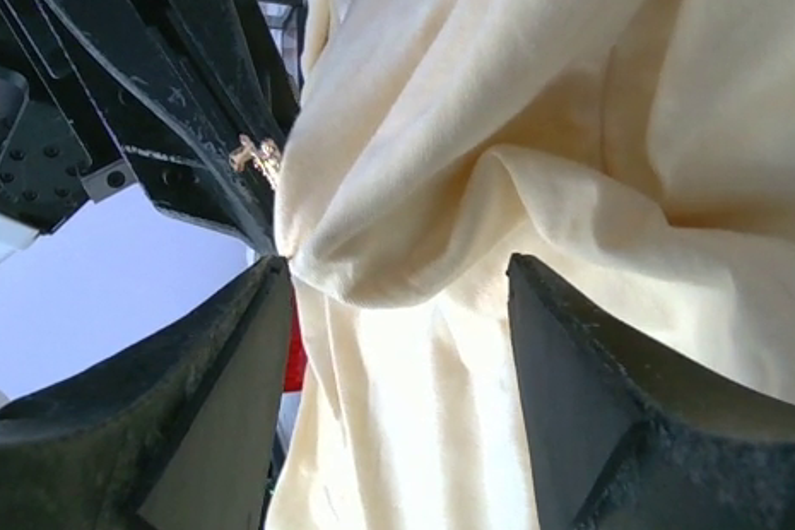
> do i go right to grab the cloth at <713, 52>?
yep
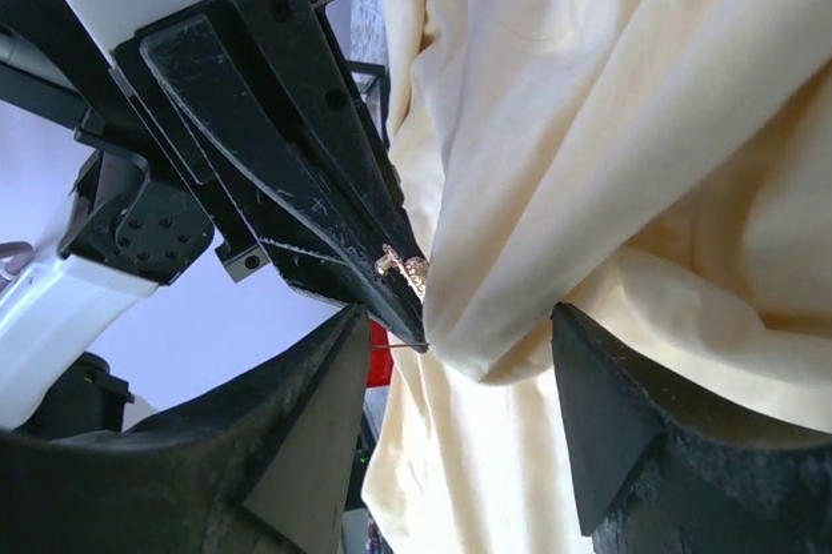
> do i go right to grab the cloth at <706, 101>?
yep
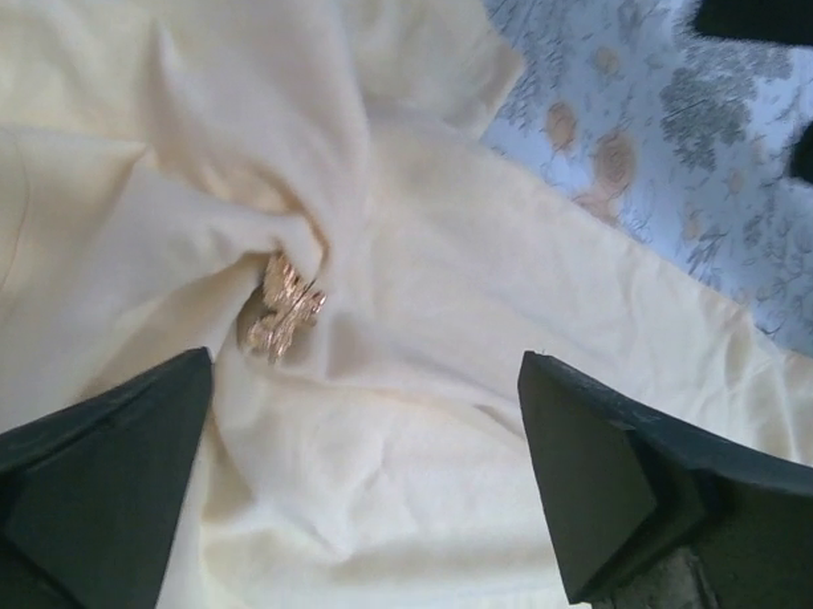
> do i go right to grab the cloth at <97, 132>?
nope
